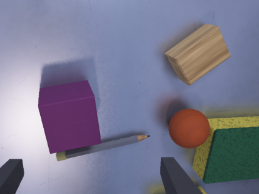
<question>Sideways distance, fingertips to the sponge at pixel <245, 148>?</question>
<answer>right: 0.168 m</answer>
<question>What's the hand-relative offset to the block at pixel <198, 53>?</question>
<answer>right: 0.095 m, up: 0.039 m and forward: 0.143 m</answer>
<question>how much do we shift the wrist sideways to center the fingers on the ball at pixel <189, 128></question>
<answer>right: 0.092 m</answer>
